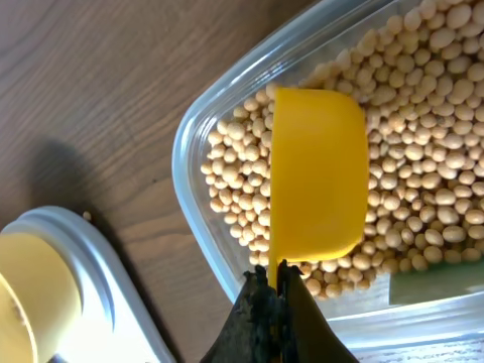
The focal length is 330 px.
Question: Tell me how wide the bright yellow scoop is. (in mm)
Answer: 32 mm, roughly.

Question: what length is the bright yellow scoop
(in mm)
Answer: It comes to about 57 mm.

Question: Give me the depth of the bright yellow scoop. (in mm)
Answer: Its depth is about 104 mm.

